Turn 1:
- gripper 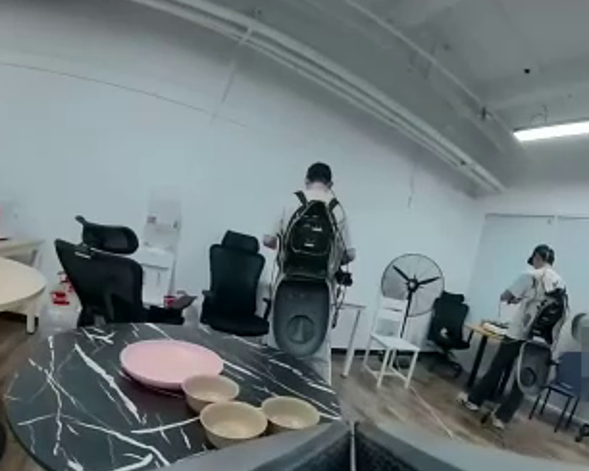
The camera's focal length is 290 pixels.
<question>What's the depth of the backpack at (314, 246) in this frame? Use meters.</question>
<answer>1.66 m, roughly.</answer>
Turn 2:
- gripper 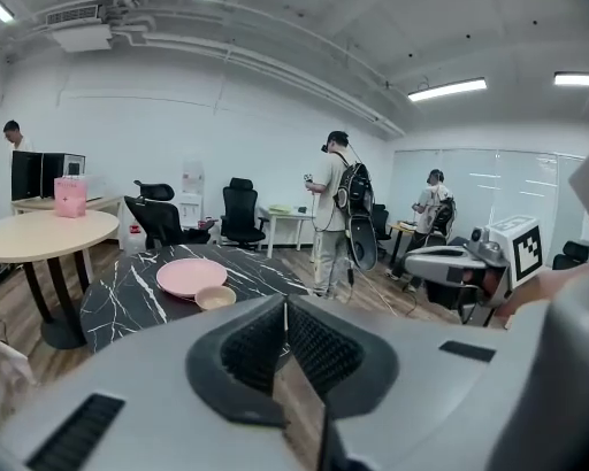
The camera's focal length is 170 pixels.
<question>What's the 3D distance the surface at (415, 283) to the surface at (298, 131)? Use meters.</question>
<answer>About 2.89 m.</answer>
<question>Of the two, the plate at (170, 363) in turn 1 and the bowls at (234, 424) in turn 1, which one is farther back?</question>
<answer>The plate, it's more distant.</answer>
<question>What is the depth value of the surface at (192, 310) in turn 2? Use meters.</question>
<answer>It's about 0.44 m away.</answer>
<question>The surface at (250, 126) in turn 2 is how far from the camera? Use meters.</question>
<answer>2.18 m.</answer>
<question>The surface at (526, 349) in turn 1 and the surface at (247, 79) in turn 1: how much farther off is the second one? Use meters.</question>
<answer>That's about 0.90 m.</answer>
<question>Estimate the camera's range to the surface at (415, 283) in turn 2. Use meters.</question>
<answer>Maybe 2.12 m.</answer>
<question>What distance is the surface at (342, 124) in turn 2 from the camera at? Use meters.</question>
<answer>2.91 m or so.</answer>
